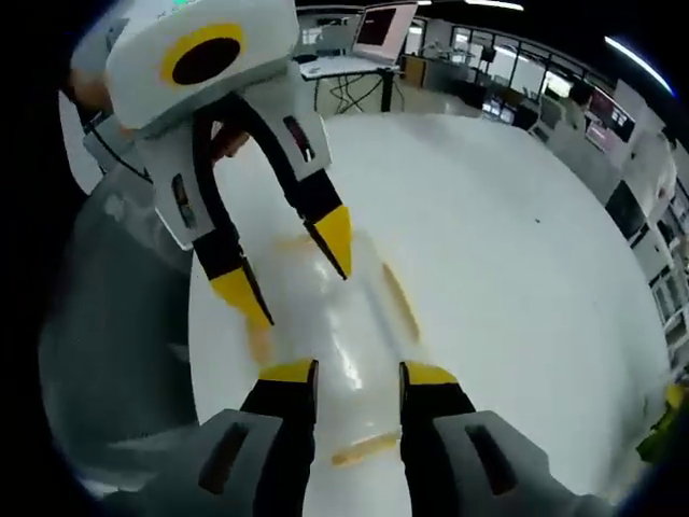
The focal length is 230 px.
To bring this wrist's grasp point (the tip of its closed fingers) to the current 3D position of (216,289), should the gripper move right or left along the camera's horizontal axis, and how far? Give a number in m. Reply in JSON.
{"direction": "left", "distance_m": 0.083}

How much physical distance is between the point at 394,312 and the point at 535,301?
0.21m

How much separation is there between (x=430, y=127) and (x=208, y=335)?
2.231 feet

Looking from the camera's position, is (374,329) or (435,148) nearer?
(374,329)

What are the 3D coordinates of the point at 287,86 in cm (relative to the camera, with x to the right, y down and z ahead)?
(-3.2, -8.6, 8.4)

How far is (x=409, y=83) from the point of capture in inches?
142.20

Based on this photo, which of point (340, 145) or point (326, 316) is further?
point (340, 145)

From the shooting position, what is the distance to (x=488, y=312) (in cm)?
23.8

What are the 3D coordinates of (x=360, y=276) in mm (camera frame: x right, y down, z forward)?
(8, 17, 264)

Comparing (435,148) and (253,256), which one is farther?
(435,148)

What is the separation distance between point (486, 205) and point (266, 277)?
371 millimetres

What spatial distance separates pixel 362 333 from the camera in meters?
0.23

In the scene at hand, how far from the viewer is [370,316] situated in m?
0.24

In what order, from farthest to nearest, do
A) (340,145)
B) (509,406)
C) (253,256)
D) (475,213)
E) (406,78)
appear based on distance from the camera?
(406,78), (340,145), (475,213), (253,256), (509,406)

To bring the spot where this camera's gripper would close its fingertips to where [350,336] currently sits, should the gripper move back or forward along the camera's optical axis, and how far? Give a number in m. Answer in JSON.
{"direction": "forward", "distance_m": 0.096}

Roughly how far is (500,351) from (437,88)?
16.538 ft

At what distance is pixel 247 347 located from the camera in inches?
8.36

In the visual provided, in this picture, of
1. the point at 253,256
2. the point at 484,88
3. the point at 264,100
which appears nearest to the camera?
the point at 264,100

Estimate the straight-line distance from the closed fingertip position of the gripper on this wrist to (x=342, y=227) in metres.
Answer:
0.08

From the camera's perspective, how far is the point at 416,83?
11.637ft

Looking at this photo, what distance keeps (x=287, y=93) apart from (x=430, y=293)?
238mm

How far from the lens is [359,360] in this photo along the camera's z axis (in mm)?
210

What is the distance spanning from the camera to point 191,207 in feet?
0.28

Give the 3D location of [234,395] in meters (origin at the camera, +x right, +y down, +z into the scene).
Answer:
(-0.121, 0.137, 0.181)

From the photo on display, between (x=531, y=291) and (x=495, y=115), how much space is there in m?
4.54

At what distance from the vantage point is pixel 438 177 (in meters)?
0.39

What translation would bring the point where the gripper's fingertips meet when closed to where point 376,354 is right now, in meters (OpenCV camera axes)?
(0.012, 0.037, 0.086)
